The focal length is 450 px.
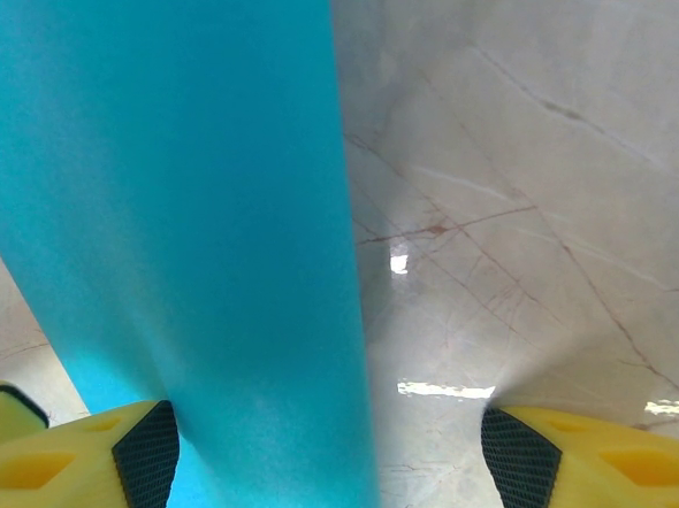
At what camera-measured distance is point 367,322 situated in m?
0.084

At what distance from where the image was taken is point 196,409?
3.83 inches

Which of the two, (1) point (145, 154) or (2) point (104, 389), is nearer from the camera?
(1) point (145, 154)

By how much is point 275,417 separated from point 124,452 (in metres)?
0.030

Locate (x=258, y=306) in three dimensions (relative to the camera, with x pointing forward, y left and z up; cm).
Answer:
(8.1, 1.5, -0.9)

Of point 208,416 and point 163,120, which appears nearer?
point 163,120

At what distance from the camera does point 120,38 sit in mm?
63

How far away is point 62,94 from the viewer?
7.1 centimetres

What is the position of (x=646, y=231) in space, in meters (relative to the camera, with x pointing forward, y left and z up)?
(0.064, -0.043, 0.003)

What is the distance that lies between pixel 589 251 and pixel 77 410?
13.5 cm

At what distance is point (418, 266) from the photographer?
0.247 ft

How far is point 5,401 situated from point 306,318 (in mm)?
66

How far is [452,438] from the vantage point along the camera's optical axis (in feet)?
0.314

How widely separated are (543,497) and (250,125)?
75 mm

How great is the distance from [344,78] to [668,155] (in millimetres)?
43

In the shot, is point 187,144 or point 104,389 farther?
point 104,389

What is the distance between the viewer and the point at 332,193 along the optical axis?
0.230ft

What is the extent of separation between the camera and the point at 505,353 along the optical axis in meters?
0.081

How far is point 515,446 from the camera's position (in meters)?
0.084

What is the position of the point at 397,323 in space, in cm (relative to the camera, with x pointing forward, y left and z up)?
(8.3, -1.1, -1.3)

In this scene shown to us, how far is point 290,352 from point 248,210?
0.029 metres
